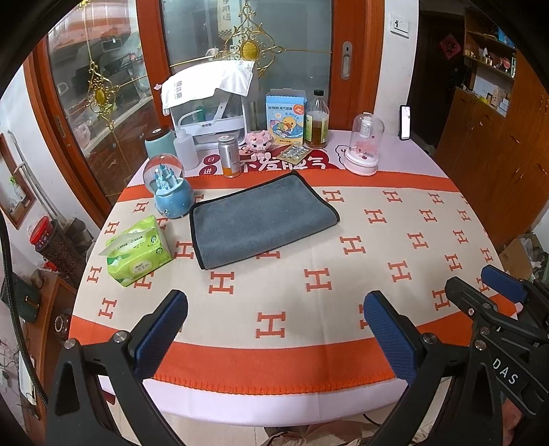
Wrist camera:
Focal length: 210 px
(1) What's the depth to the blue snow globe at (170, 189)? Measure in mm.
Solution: 434
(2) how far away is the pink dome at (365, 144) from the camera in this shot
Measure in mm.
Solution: 512
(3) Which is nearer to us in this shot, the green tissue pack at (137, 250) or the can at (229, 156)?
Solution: green tissue pack
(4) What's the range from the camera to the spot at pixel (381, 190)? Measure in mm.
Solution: 522
